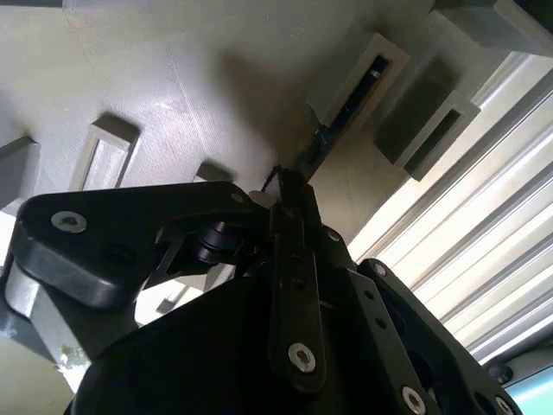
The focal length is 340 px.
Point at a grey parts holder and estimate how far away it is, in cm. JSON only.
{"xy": [433, 114], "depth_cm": 13.0}
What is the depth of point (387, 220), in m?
0.186
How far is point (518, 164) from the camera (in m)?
0.171
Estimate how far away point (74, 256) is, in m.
0.068
